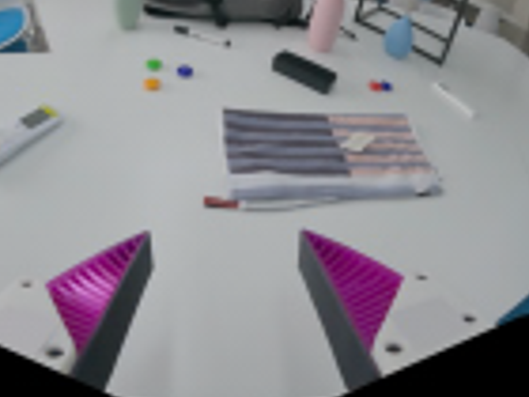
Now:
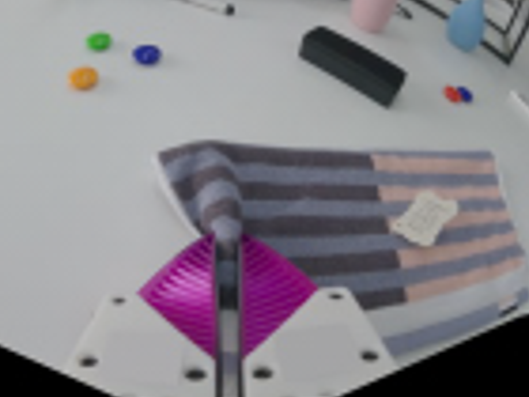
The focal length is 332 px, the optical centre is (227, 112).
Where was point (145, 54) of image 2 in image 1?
[183, 70]
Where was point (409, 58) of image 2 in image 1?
[347, 66]
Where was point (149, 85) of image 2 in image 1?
[192, 87]
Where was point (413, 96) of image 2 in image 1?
[345, 87]
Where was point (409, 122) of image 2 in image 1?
[340, 102]
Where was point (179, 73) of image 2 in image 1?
[207, 81]
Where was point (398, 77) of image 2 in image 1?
[331, 77]
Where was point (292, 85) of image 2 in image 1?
[269, 85]
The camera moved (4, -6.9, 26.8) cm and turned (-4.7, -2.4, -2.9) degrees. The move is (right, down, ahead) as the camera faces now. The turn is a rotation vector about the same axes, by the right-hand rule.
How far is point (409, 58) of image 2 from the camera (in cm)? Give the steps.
Same point in image 1: (347, 66)
Lens distortion: too large to triangulate
Depth by eye: about 46.5 cm
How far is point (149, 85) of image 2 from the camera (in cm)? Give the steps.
Same point in image 1: (192, 87)
Lens distortion: small
Corrected for the turn = (192, 87) rotated by (4.7, 2.4, 2.9) degrees = (208, 58)
Shift in x = 208 - 149 = 59 px
Pixels from centre = 208 - 227 = -19 px
Depth = (focal length * move right - pixels from centre * move ahead) / shift = (332 * 4 - (-19) * 26.8) / 59 = (1328 - (-509.2)) / 59 = 1837.2 / 59 = 31.1 cm
